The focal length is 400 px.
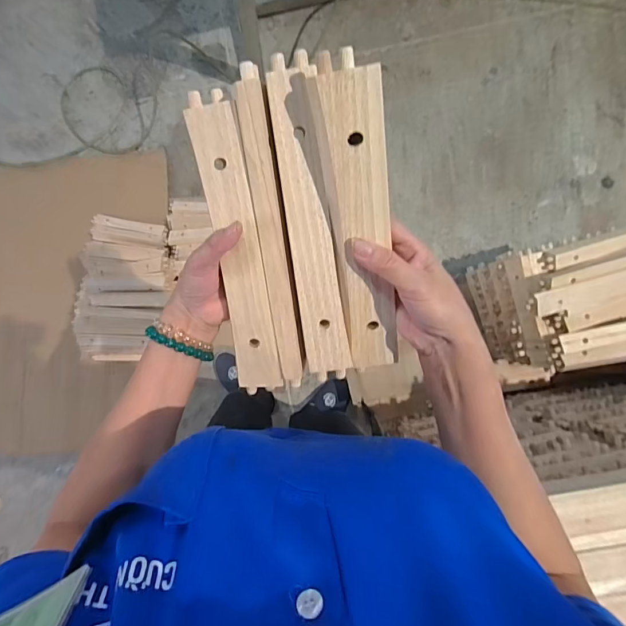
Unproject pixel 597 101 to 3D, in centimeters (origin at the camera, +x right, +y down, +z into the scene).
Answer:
(88.6, -67.2, 126.7)

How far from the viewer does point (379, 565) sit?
0.691 ft

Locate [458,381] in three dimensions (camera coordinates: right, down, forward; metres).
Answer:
(0.115, 0.053, 0.337)

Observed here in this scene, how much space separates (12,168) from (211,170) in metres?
1.429

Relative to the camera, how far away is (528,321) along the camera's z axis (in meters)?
0.915

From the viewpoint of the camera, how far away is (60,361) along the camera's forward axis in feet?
4.123

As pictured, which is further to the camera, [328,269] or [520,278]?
[520,278]

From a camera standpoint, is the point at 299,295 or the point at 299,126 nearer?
the point at 299,126

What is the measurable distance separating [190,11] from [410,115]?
87.7cm

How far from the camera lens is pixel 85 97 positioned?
127.9 centimetres

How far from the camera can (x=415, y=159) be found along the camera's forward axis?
126.3 cm

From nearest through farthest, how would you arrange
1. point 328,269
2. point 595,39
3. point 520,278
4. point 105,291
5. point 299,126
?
point 299,126 → point 328,269 → point 520,278 → point 105,291 → point 595,39

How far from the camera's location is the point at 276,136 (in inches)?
11.66

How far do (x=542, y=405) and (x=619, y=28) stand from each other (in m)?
1.238

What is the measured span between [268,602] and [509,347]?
0.970 m

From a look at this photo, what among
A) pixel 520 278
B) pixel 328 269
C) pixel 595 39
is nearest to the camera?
pixel 328 269

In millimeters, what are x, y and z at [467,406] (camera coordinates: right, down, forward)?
(123, 73, 340)

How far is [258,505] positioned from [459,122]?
1.372 meters

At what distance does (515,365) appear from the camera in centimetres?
108.2

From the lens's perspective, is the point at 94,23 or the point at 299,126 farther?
the point at 94,23

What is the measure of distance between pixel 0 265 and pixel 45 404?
1.631 feet

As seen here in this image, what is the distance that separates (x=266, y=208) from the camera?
0.312m

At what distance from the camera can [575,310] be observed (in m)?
0.850
